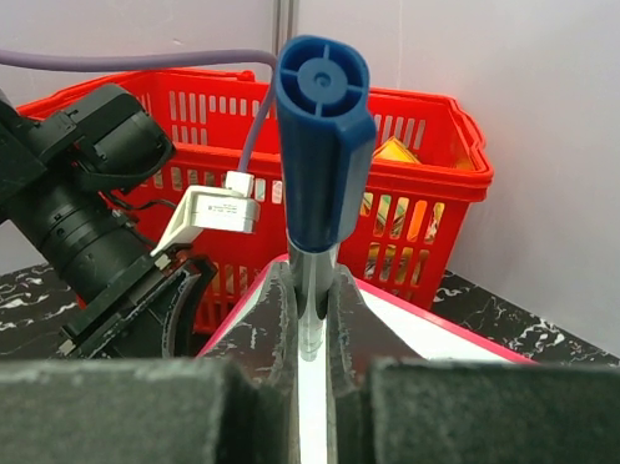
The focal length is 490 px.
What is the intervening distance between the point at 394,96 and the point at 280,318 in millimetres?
607

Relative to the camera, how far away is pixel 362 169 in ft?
0.233

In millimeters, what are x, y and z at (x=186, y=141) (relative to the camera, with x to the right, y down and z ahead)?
(-184, -136, 730)

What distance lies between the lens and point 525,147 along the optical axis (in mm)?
593

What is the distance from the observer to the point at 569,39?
1.716ft

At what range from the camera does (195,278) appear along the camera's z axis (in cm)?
33.8

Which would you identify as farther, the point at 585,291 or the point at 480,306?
the point at 480,306

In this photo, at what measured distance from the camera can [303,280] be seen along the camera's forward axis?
0.114 metres

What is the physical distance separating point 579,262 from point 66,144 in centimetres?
55.9

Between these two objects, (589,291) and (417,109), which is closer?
(589,291)

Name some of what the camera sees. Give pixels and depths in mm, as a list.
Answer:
- marker (322, 149): 64 mm

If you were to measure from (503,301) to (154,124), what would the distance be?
20.37 inches

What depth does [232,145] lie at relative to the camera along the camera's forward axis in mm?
719

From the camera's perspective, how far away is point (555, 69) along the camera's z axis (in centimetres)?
54.3

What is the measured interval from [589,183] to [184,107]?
0.546 meters

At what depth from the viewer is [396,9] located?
0.676 meters

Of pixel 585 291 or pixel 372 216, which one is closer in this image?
pixel 372 216

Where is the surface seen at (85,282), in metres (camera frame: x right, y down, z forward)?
(-0.149, 0.033, 0.327)
